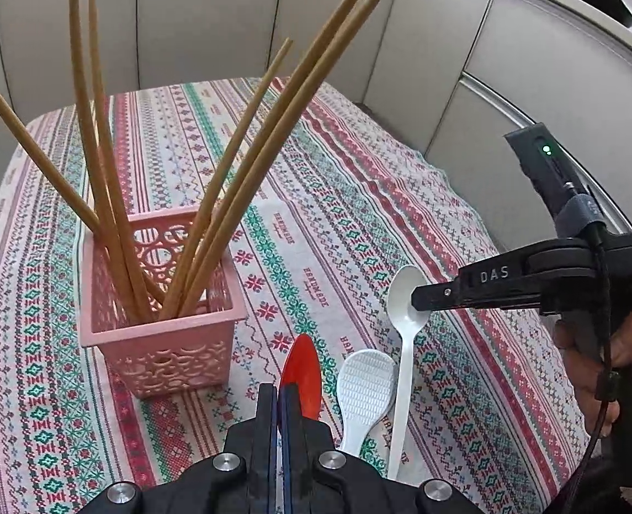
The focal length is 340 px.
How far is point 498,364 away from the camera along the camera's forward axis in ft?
0.96

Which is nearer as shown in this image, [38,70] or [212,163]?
[212,163]

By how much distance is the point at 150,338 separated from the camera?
13.9 centimetres

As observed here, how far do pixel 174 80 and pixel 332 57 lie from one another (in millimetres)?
992

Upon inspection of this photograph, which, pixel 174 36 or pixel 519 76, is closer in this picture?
pixel 519 76

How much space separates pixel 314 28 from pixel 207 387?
3.642ft

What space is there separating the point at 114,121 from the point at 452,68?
35.03 inches

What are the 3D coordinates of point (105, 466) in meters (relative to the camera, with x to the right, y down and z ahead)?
(-0.135, 0.132, 0.157)

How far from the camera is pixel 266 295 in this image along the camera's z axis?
0.913 ft

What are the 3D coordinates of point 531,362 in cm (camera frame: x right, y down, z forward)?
(24.1, 10.4, 30.6)

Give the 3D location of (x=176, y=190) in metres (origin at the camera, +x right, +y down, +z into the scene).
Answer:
(-0.150, -0.077, 0.346)

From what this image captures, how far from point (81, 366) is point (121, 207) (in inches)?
5.20

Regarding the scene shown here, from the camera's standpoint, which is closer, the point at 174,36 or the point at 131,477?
the point at 131,477

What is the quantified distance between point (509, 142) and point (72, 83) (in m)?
1.05

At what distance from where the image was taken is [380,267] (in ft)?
1.09

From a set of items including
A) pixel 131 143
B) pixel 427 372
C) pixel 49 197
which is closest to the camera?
pixel 427 372

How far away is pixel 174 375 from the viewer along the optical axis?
187 mm

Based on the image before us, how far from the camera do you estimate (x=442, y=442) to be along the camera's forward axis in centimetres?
22.9

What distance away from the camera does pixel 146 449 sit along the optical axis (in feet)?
0.57

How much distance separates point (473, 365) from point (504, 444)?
0.08 meters

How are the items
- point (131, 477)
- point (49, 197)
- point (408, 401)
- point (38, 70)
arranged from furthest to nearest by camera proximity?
point (38, 70) → point (49, 197) → point (408, 401) → point (131, 477)

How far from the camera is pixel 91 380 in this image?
192mm

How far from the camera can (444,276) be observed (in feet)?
1.14
